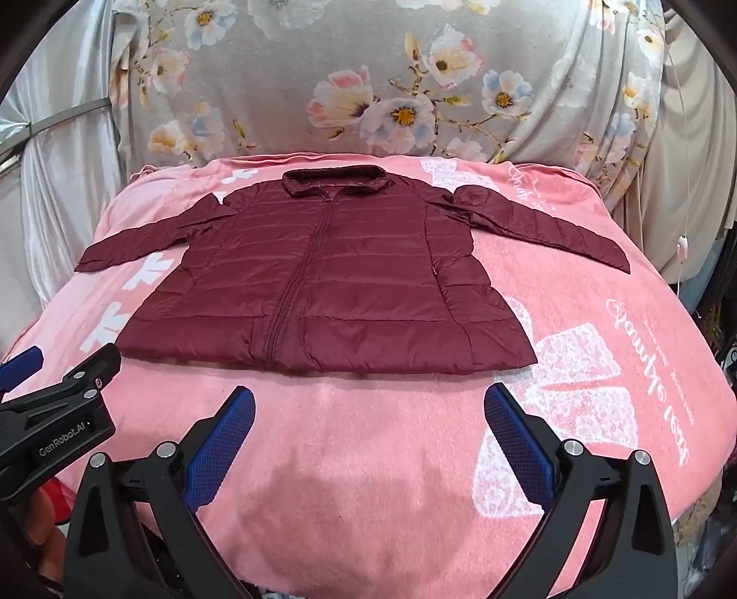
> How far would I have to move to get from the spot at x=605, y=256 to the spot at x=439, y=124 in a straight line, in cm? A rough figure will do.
57 centimetres or so.
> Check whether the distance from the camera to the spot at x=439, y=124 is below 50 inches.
Yes.
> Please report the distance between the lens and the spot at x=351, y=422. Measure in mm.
Somewhere near 241 millimetres.
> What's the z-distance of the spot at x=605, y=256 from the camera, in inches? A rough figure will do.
Estimated at 17 inches.
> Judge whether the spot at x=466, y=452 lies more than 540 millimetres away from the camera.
No.
